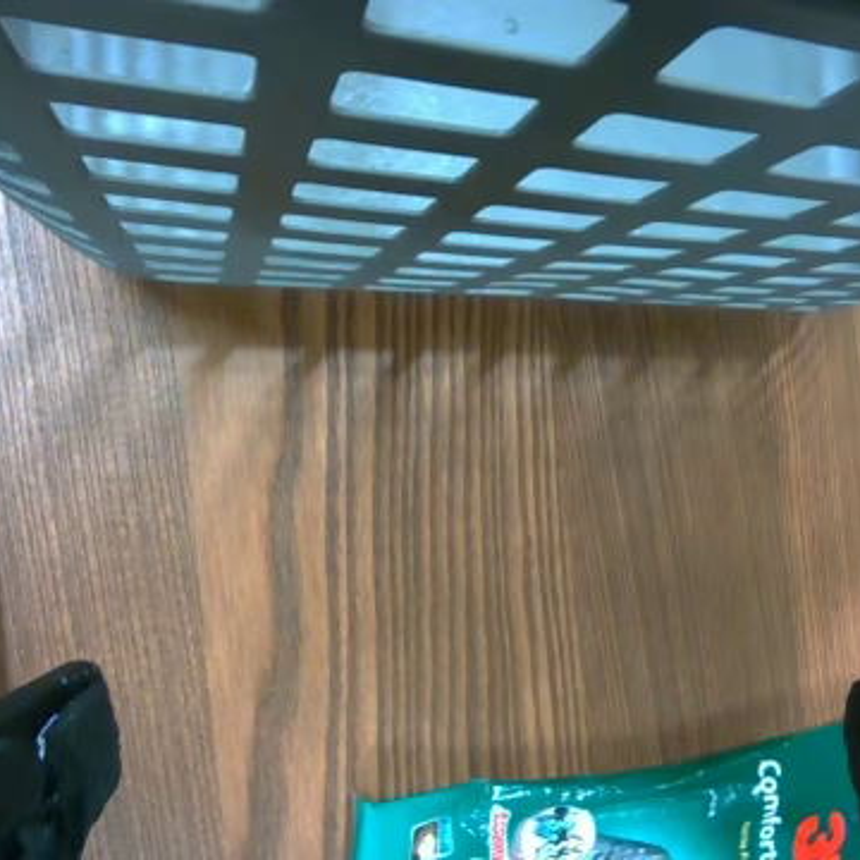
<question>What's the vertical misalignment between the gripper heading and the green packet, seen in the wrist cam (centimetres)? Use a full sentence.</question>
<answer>The up/down offset of the green packet from the tool axis, in the tool frame, is 22.8cm down.</answer>
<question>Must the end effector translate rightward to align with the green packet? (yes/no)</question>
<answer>yes</answer>
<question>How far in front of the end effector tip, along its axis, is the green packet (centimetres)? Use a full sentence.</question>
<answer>To be level with the green packet, the gripper must still advance 16.6cm.</answer>
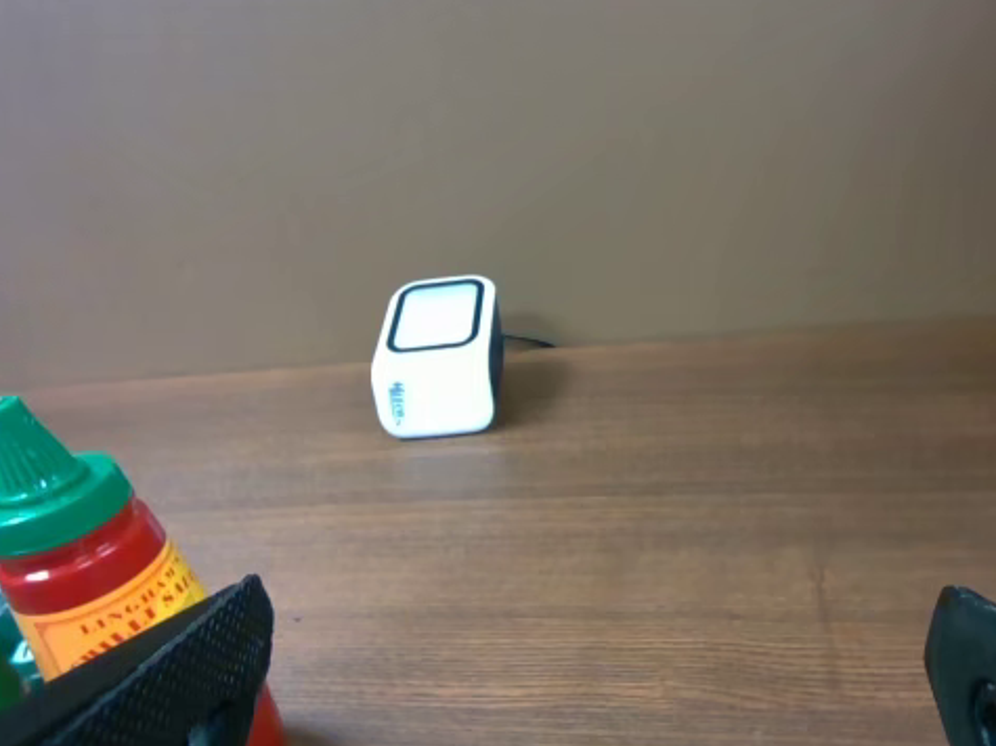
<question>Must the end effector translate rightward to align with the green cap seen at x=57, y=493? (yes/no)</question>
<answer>no</answer>
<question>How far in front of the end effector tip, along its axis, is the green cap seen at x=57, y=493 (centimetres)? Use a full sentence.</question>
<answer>To be level with the green cap seen at x=57, y=493, the gripper must still advance 9.7cm.</answer>
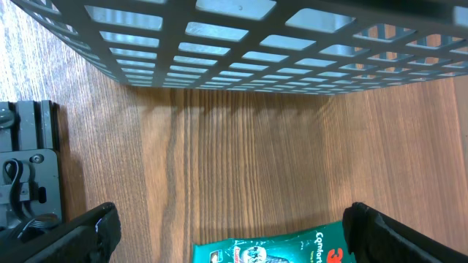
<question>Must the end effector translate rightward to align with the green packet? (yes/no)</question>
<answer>yes</answer>
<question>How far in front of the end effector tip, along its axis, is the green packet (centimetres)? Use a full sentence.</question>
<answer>To be level with the green packet, the gripper must still advance 16.6cm.</answer>
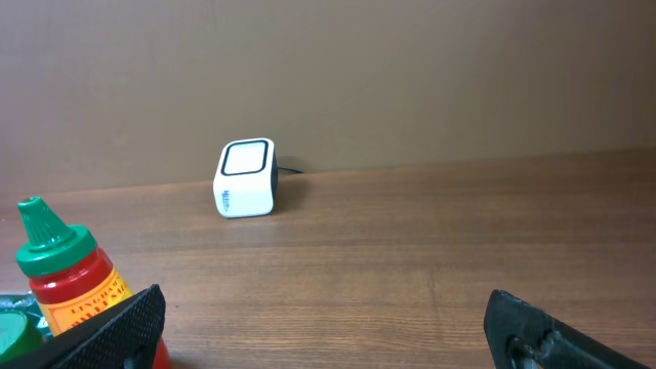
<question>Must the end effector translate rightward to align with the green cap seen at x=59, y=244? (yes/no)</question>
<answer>no</answer>
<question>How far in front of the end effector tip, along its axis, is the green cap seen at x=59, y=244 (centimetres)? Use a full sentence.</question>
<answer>To be level with the green cap seen at x=59, y=244, the gripper must still advance 9.7cm.</answer>
